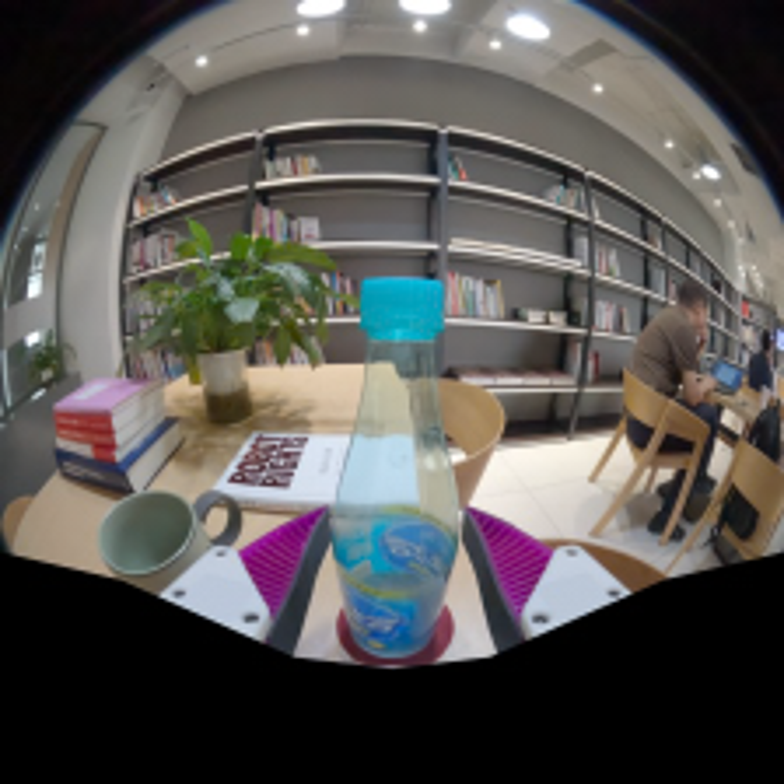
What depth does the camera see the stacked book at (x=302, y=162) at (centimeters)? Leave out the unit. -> 137.7
